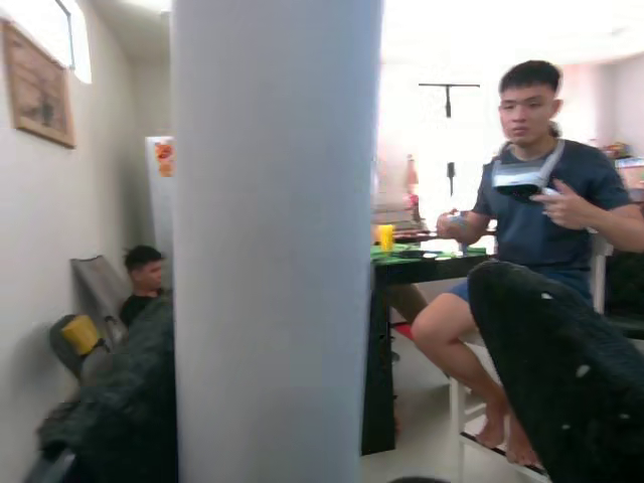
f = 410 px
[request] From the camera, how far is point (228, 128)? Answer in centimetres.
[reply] 5.6
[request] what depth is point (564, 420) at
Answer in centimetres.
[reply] 6.6
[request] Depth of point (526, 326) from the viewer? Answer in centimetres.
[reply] 7.7
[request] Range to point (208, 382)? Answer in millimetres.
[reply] 60
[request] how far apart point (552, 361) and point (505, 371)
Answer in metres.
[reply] 0.017
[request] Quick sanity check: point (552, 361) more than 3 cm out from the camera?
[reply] yes
